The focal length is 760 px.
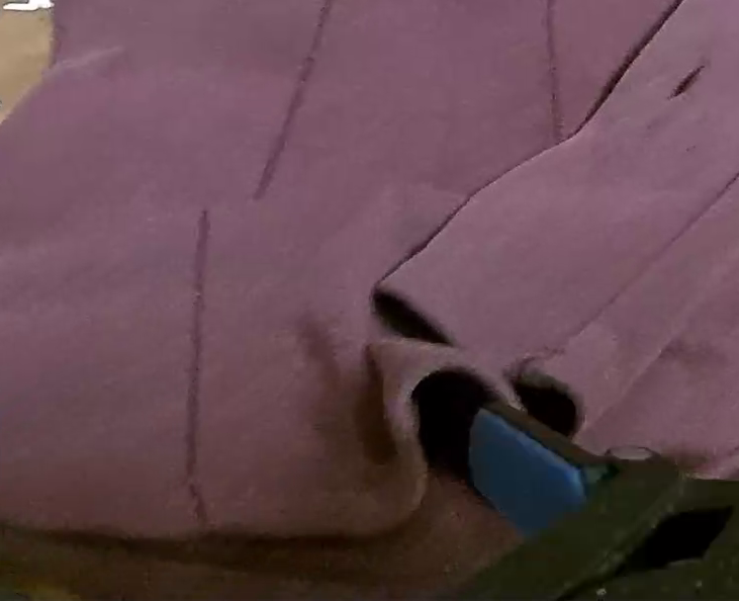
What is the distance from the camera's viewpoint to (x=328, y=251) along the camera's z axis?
0.274 m

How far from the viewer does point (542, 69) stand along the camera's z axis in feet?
1.155

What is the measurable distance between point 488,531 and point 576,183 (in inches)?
6.02

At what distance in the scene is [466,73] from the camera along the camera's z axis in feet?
1.121

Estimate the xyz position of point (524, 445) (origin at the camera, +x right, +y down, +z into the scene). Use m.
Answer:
(0.026, 0.024, 0.122)

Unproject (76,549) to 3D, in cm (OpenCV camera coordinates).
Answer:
(-7.4, 6.7, 17.9)

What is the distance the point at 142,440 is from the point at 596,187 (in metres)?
0.202

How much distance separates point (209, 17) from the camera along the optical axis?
32.2cm

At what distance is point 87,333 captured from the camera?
0.760ft

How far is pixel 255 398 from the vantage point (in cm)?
22.6

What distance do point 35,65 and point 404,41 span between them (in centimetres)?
17.2

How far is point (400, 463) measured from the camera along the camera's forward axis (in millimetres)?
205

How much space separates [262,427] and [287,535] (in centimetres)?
3.7

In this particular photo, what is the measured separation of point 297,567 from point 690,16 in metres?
0.320

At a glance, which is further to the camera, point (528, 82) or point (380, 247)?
point (528, 82)

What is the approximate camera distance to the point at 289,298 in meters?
0.257

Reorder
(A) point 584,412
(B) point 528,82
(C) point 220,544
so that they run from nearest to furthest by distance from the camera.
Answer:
1. (C) point 220,544
2. (A) point 584,412
3. (B) point 528,82

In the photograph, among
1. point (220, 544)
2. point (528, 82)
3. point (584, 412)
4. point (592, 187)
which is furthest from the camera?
point (528, 82)

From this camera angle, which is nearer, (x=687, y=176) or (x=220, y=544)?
(x=220, y=544)

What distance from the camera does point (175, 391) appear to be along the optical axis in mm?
223

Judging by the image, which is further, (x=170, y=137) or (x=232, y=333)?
(x=170, y=137)

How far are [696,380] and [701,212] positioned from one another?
69 mm

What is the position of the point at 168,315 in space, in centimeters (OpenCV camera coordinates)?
(-6.6, 0.5, 24.3)
